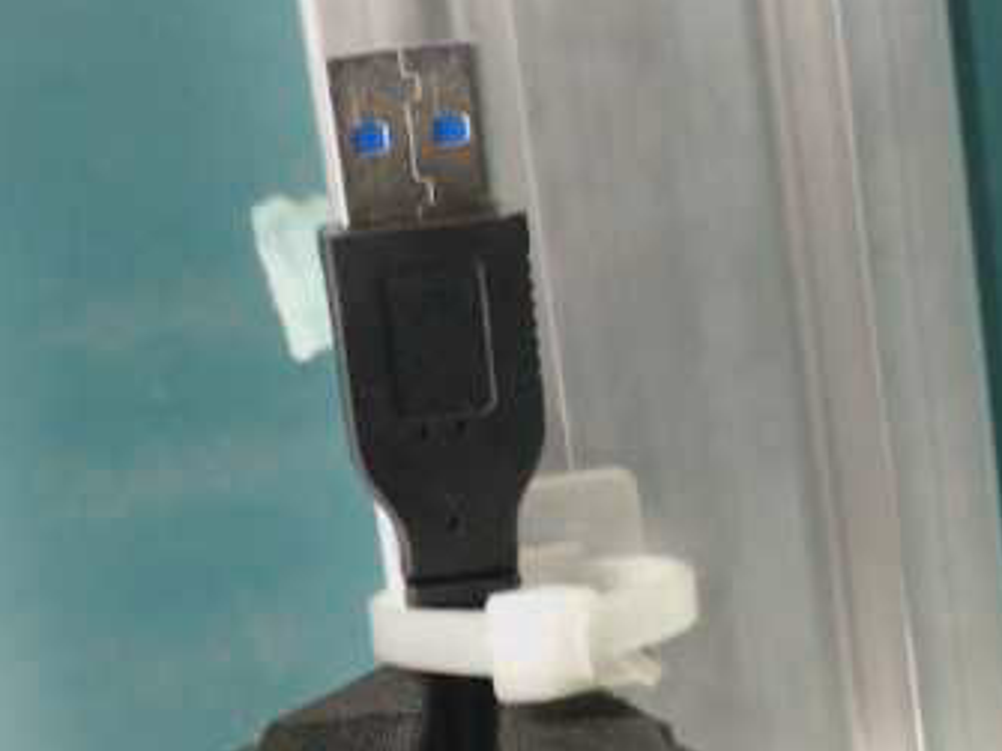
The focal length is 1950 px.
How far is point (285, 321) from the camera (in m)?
0.211
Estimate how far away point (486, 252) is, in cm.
14.6
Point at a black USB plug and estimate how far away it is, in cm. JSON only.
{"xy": [429, 270], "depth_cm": 14.6}
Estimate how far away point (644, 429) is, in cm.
18.9
